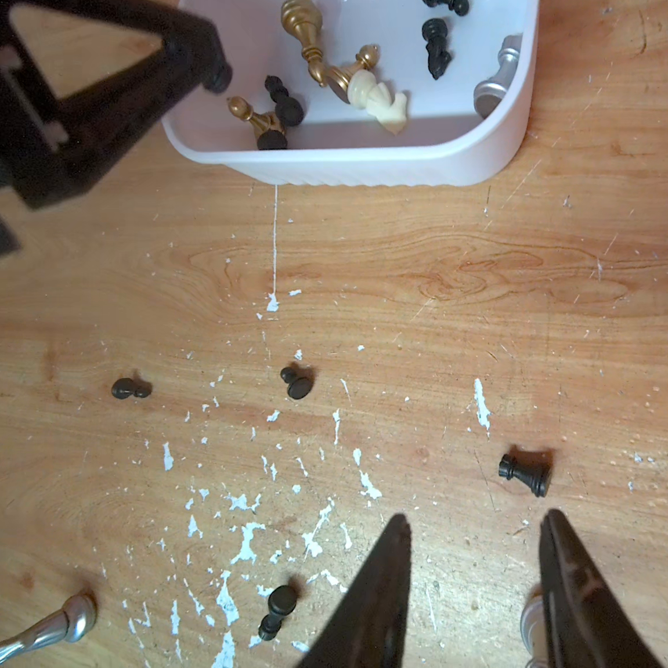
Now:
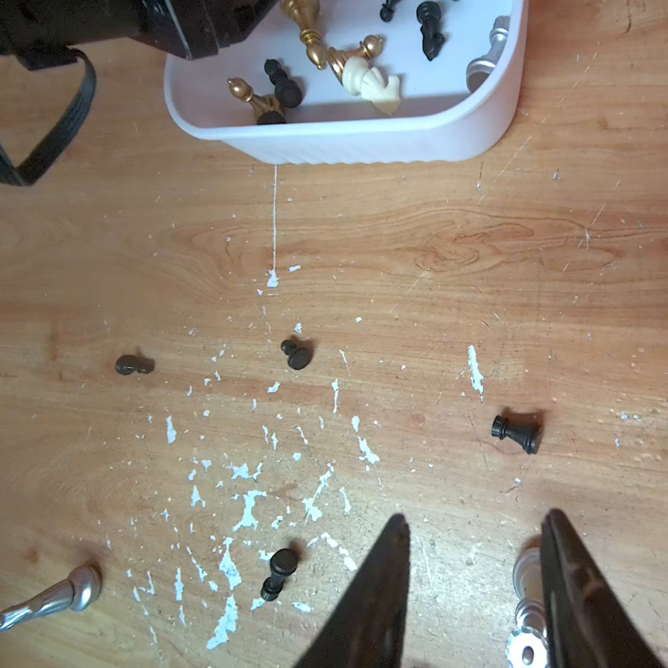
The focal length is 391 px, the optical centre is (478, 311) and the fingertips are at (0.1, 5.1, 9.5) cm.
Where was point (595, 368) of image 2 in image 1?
[607, 407]
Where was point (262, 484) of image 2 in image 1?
[260, 516]
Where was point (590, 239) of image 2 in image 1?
[602, 270]
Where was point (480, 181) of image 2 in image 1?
[487, 206]
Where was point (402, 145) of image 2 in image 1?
[408, 171]
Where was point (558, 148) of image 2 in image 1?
[569, 174]
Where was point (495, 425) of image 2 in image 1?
[502, 464]
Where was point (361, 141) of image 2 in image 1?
[366, 168]
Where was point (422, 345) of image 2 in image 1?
[426, 377]
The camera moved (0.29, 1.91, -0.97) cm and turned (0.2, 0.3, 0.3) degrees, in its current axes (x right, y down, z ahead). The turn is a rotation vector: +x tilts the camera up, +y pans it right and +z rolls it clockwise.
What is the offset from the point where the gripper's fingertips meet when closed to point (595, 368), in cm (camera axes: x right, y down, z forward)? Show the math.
Match in image 1: (607, 407)
Lens distortion: small, but non-square pixels can throw off triangulation
Depth ≈ 23.1 cm
Right of the camera ≈ 6.9 cm
Down from the camera ≈ 3.2 cm
Offset = (right, down, depth) − fingertips = (6.9, 3.2, 23.1) − (0.1, 5.1, 9.5) = (6.8, -1.9, 13.6) cm
If I closed now, would that point be between the fingertips? no
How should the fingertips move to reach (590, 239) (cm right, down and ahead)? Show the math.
Match in image 1: (602, 270)
Lens distortion: small, but non-square pixels can throw off triangulation
Depth ≈ 24.2 cm
Right of the camera ≈ 7.0 cm
Down from the camera ≈ -4.1 cm
Offset = (right, down, depth) − fingertips = (7.0, -4.1, 24.2) − (0.1, 5.1, 9.5) = (6.9, -9.2, 14.7) cm
If I closed now, would that point be between the fingertips? no
